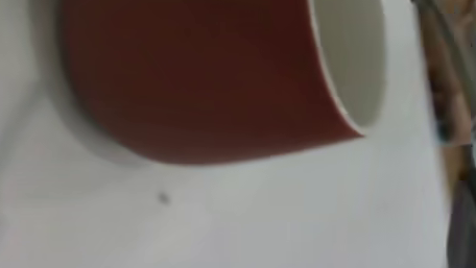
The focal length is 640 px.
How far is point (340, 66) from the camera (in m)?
0.224
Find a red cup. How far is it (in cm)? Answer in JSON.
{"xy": [218, 21], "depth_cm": 17.1}
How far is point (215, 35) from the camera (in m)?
0.172
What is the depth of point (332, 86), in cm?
17.1
